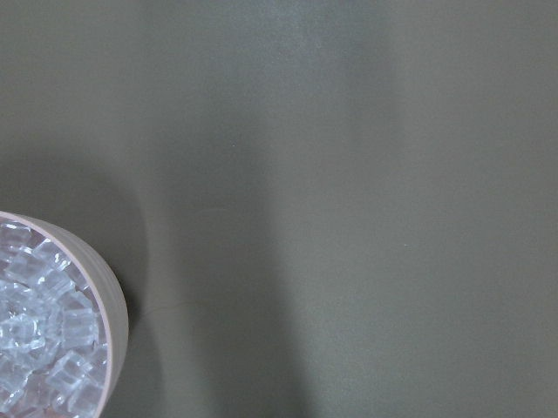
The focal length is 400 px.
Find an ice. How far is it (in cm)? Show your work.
Location: (80, 330)
Edge pixels: (76, 310), (81, 345)
Size in the image = √((81 - 76)² + (345 - 310)²) = 35 px
True size ≈ 2.9 cm
Distance = focal length × true size / size in the image = 400 × 2.9 / 35 = 33.1 cm
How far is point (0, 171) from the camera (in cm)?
38.3
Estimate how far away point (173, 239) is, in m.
0.371
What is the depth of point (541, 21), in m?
0.337
